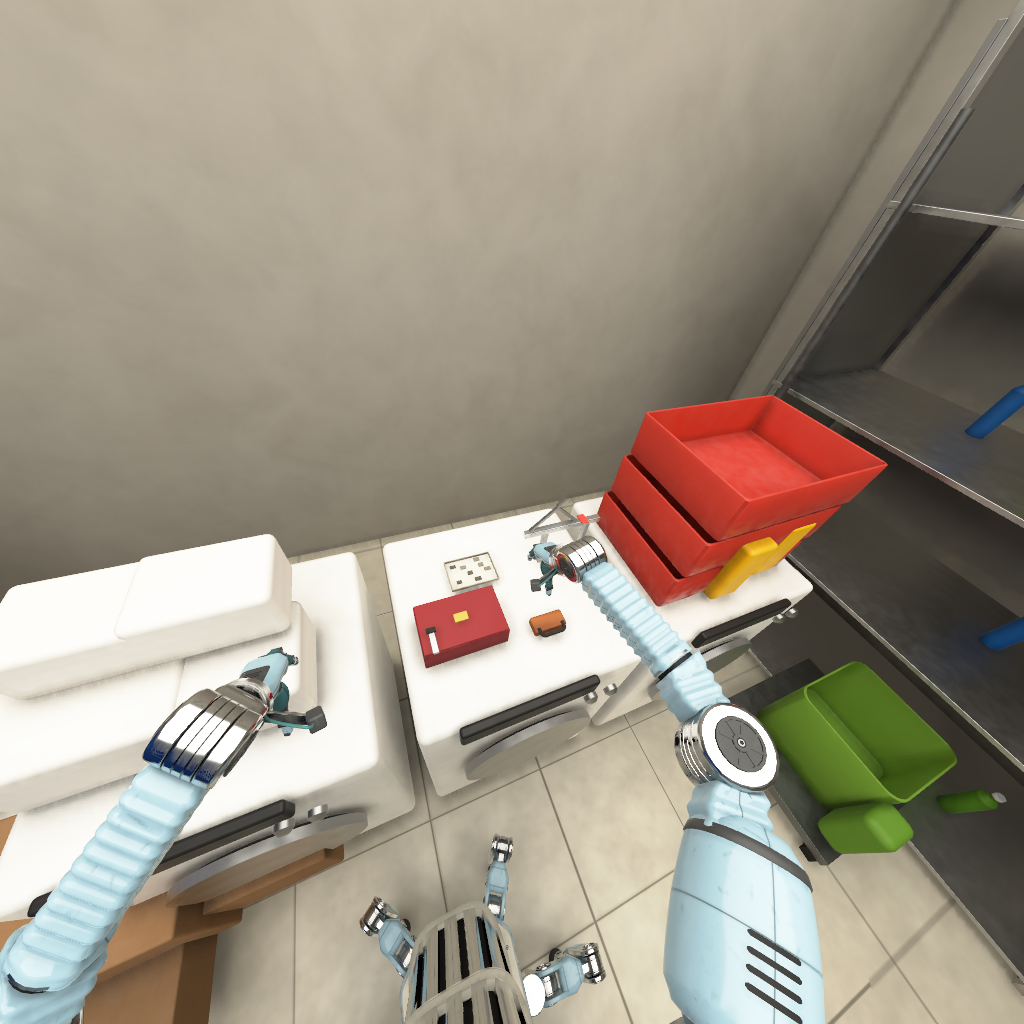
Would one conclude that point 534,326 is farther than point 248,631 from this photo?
Yes

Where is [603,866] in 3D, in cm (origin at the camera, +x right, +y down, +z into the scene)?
(32.9, 127.4, 129.8)

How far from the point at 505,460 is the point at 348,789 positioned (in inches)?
65.87

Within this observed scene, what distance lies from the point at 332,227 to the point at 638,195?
1.163 m

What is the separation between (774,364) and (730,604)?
186.2 centimetres

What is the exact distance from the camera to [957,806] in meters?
1.415

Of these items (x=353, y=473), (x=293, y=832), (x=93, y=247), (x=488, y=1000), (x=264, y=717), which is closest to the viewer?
(x=264, y=717)

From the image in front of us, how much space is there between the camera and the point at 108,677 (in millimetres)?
673

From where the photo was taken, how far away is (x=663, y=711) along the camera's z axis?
5.529 feet

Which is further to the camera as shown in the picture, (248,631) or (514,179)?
(514,179)

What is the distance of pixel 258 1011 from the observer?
1.022 m

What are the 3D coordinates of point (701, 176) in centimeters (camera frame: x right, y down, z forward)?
(77.0, -136.3, 146.7)

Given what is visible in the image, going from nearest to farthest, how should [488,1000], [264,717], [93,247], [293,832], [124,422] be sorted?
[264,717], [488,1000], [293,832], [93,247], [124,422]

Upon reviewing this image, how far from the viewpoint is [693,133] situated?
4.442 ft

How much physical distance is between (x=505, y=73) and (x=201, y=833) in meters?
2.000

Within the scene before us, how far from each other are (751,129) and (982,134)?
2.269 feet

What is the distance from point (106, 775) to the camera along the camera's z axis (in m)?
0.661

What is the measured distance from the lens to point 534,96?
1.131 metres

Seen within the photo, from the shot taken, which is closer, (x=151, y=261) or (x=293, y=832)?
(x=293, y=832)

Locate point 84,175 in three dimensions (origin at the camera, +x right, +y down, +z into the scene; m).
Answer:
(-1.102, -0.867, 0.931)

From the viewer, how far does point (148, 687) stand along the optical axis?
67.2cm

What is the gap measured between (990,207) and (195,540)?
3487 mm

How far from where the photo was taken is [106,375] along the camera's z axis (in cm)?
122.1
